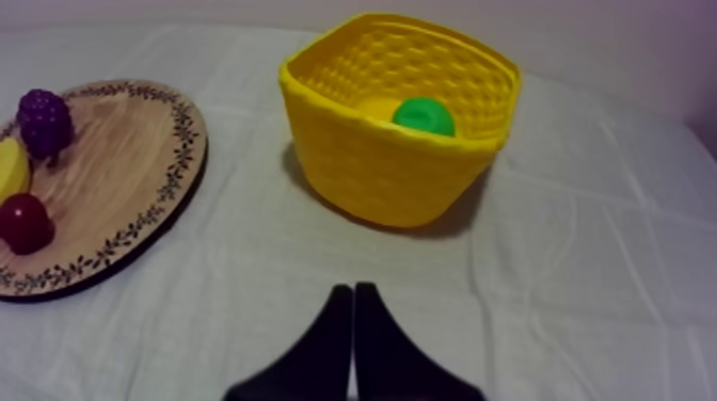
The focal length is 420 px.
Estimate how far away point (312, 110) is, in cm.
27.7
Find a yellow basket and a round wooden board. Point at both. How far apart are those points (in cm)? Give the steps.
Yellow basket: at (389, 176), depth ~ 29.4 cm
Round wooden board: at (123, 160), depth ~ 34.8 cm
Gap across the image ~ 25.4 cm
Depth gap = 34.8 - 29.4 = 5.4 cm
Straight-line distance = sqrt(gap across the image**2 + depth gap**2) = sqrt(25.4**2 + 5.4**2) = 26.0 cm
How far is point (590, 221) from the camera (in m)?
0.40
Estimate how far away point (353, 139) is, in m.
0.28
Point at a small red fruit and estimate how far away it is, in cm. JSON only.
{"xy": [24, 221], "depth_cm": 24.4}
